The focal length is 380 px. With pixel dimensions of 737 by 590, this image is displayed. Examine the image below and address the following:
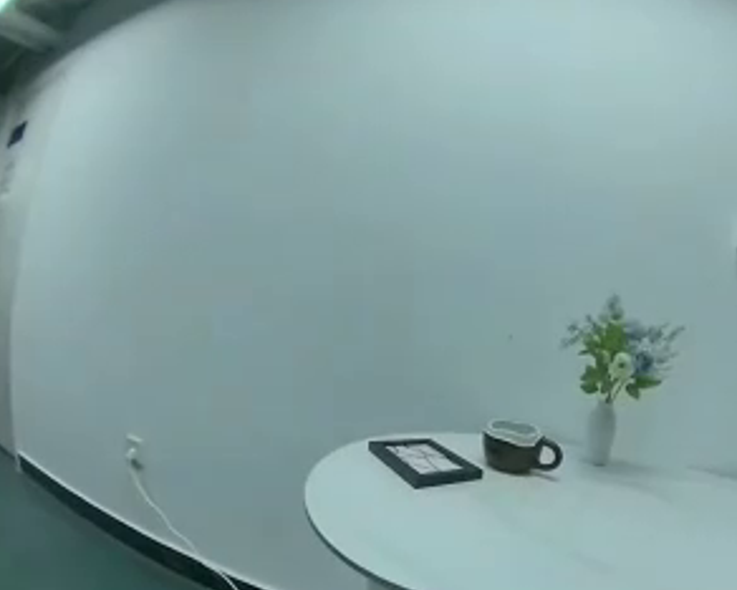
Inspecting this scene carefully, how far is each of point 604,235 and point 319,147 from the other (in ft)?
2.451

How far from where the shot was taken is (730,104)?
0.664m

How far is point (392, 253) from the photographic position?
0.944 metres

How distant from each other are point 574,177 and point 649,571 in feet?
2.646

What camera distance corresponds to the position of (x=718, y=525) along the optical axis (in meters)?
0.306

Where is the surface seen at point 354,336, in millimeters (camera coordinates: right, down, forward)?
(-34, 97, 957)

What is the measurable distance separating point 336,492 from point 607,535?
324 millimetres

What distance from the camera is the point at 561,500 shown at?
1.352 feet

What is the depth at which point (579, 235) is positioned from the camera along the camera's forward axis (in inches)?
30.23

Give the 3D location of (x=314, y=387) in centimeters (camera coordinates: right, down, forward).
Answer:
(-14.1, 22.2, 99.0)

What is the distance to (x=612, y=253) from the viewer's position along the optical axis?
731 millimetres

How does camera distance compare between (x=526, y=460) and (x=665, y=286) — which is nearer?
(x=526, y=460)

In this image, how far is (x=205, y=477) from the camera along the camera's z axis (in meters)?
1.136

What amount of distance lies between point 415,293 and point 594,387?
45.9cm

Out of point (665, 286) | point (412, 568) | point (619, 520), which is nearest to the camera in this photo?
point (412, 568)

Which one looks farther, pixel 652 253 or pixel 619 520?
pixel 652 253

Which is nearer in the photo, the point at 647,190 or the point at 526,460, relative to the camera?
the point at 526,460

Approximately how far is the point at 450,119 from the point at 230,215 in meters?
0.637

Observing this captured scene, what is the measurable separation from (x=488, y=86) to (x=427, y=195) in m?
0.312

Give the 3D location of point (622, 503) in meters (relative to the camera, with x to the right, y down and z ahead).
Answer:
(0.346, 0.289, 0.400)

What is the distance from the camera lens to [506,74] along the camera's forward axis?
2.971 ft

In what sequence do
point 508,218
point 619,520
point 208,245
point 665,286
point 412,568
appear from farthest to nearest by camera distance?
point 208,245 > point 508,218 > point 665,286 > point 619,520 > point 412,568

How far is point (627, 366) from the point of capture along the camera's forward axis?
46.9 cm
